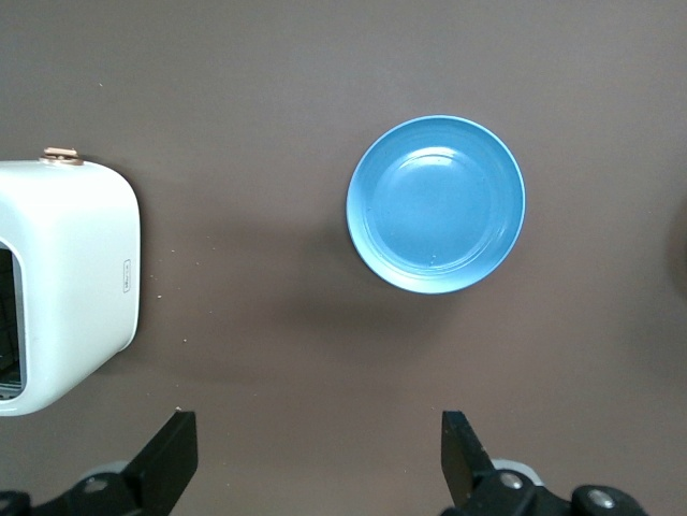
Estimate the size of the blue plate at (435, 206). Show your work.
Actual size ≈ 19.6 cm
Edges: (347, 204), (524, 204)
Size in pixels = 524 - 347 = 177 px
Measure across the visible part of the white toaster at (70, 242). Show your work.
Actual size ≈ 24.2 cm
Edges: (70, 151), (70, 388)
Size in pixels = 388 - 151 = 237 px
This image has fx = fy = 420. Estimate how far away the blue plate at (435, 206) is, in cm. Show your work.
Distance from the camera = focal length × actual size / size in pixels = 420 × 19.6 / 177 = 46.5 cm
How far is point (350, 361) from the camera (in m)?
0.536
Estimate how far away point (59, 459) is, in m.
0.577
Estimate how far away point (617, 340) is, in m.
0.525
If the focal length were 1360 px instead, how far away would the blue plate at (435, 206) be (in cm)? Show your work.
Distance from the camera = focal length × actual size / size in pixels = 1360 × 19.6 / 177 = 150.6 cm
